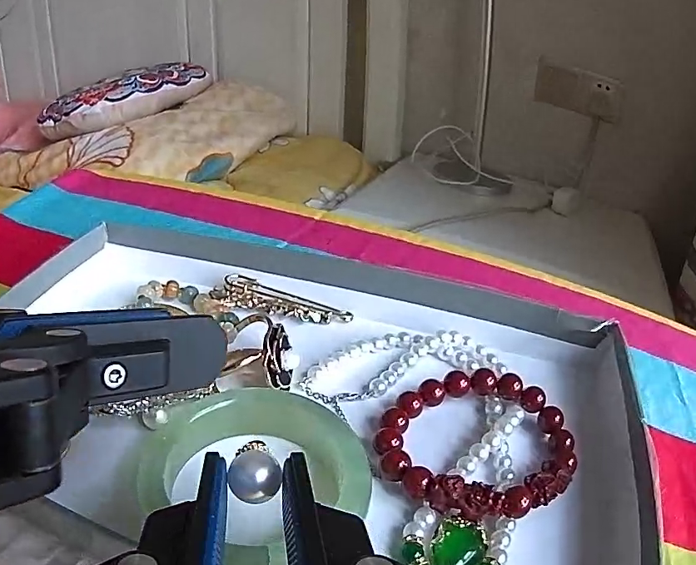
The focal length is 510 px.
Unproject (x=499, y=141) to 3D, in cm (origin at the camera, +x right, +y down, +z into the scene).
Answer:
(31.3, -28.7, 98.1)

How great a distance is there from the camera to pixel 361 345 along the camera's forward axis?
237 millimetres

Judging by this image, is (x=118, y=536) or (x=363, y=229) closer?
(x=118, y=536)

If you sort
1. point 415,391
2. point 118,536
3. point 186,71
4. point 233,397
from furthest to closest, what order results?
point 186,71
point 415,391
point 233,397
point 118,536

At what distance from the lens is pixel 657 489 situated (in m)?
0.145

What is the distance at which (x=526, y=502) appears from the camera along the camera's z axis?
0.515 ft

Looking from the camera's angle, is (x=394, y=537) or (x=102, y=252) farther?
(x=102, y=252)

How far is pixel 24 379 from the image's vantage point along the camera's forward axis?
0.182 ft

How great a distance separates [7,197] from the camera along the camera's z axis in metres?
0.840

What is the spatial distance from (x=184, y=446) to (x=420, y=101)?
38.30 inches

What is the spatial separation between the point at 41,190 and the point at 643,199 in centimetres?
101.3

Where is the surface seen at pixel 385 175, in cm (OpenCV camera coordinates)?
(7.0, -19.0, 90.4)

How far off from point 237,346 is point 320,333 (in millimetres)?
42

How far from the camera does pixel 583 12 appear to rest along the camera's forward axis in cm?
79.8

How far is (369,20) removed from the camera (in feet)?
3.030

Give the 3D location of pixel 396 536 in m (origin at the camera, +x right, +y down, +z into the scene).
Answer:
(0.019, 0.085, 0.159)

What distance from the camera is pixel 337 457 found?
0.168 meters

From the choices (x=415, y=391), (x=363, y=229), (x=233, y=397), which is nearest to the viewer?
(x=233, y=397)

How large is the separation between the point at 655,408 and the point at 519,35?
2.812 feet

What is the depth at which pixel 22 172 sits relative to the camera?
0.865 meters

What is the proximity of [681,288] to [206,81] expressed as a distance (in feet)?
3.177

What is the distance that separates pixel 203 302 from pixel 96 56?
1330mm

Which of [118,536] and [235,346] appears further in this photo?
[235,346]
